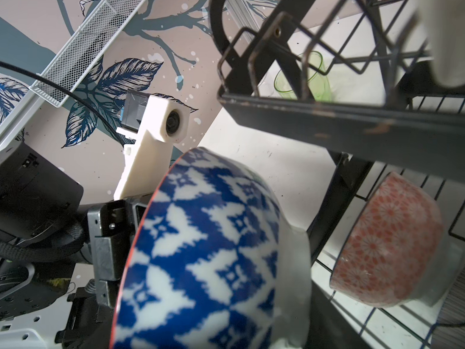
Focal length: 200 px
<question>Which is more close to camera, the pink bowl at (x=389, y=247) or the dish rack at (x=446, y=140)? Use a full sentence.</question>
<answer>Of the pink bowl at (x=389, y=247) and the dish rack at (x=446, y=140), the shallower in depth is the dish rack.</answer>
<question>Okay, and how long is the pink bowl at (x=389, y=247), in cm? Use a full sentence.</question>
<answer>End to end, the pink bowl at (x=389, y=247) spans about 9.3 cm.</answer>
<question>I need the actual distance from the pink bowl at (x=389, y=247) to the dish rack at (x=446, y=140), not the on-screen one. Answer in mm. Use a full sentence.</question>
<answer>The vector from the pink bowl at (x=389, y=247) to the dish rack at (x=446, y=140) has a length of 133 mm.</answer>
